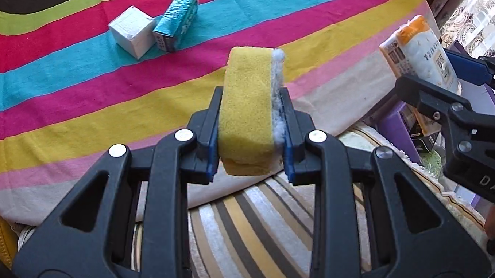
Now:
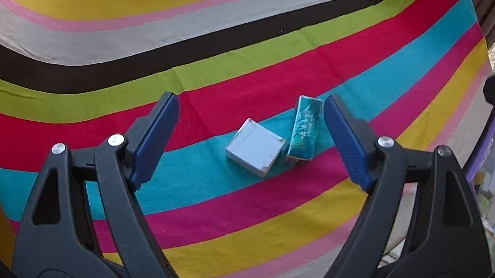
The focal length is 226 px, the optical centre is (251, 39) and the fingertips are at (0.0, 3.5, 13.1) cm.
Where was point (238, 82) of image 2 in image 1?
out of view
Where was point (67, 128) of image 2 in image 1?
[17, 38]
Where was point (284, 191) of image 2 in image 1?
[154, 73]
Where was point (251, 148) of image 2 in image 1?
[126, 24]
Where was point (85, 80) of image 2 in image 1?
[37, 4]
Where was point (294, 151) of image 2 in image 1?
[159, 28]
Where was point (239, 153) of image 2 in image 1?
[117, 27]
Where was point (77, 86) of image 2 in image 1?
[30, 8]
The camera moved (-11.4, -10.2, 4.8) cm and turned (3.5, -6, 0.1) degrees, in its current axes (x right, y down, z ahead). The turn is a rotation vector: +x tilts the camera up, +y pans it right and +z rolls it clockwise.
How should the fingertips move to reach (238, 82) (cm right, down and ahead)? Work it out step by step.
In image 1: out of view, so can't triangulate
Estimated depth ≈ 27.8 cm
Right of the camera = (x - centre x) · depth / focal length = (238 - 251) · 27.8 / 226 = -1.6 cm
Down from the camera = (y - centre y) · depth / focal length = (82 - 39) · 27.8 / 226 = 5.3 cm
From the fingertips = (right, down, depth) - fingertips = (-1.6, 5.3, 27.8) - (0.0, 3.5, 13.1) = (-1.6, 1.8, 14.7) cm
Between the fingers? no
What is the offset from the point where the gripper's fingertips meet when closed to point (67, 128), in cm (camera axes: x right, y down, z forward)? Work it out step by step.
In image 1: (17, 38)
Lens distortion: too large to triangulate
Estimated depth ≈ 20.1 cm
Right of the camera ≈ -23.6 cm
Down from the camera ≈ 11.6 cm
From the fingertips = (right, down, depth) - fingertips = (-23.6, 11.6, 20.1) - (0.0, 3.5, 13.1) = (-23.6, 8.1, 7.0) cm
Between the fingers? no
